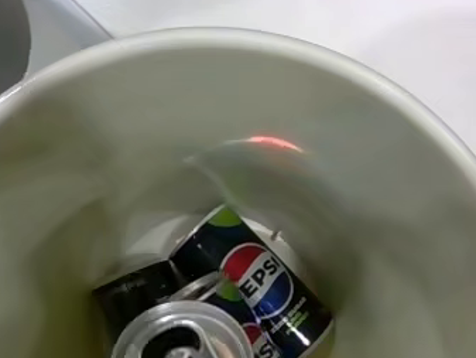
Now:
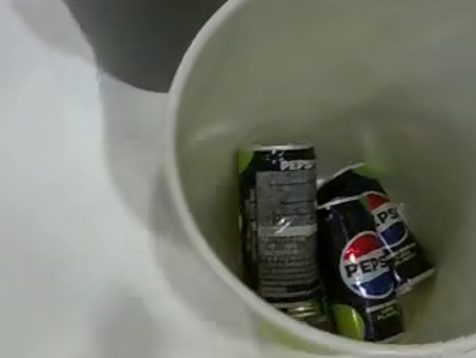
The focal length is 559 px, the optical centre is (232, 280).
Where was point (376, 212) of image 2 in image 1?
[247, 277]
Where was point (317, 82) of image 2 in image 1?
[122, 165]
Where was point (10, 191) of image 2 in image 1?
out of view
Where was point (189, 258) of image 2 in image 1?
out of view
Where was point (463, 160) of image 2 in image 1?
[340, 220]
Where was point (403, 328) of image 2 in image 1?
out of view
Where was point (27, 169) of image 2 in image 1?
out of view
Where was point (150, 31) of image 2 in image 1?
out of view
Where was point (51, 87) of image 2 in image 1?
out of view
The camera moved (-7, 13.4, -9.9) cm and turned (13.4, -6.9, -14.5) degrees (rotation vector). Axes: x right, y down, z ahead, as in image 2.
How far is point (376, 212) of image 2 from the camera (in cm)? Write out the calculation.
Same point in image 1: (247, 277)
Lens distortion: small
Corrected for the turn = (247, 277) rotated by (-13.4, 6.9, 14.5) degrees = (299, 422)
Shift in y = 422 - 212 = 210 px
Pixels from centre = 422 - 280 = 142 px
Depth = (focal length * move down - pixels from centre * move ahead) / shift = (559 * 13.4 - 142 * (-9.9)) / 210 = (7490.6 - (-1405.8)) / 210 = 8896.4 / 210 = 42.4 cm
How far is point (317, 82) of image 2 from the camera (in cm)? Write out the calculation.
Same point in image 1: (122, 165)
Lens distortion: small
Corrected for the turn = (122, 165) rotated by (-13.4, 6.9, 14.5) degrees = (207, 282)
Shift in y = 282 - 82 = 200 px
Pixels from centre = 282 - 280 = 2 px
Depth = (focal length * move down - pixels from centre * move ahead) / shift = (559 * 13.4 - 2 * (-9.9)) / 200 = (7490.6 - (-19.8)) / 200 = 7510.4 / 200 = 37.6 cm
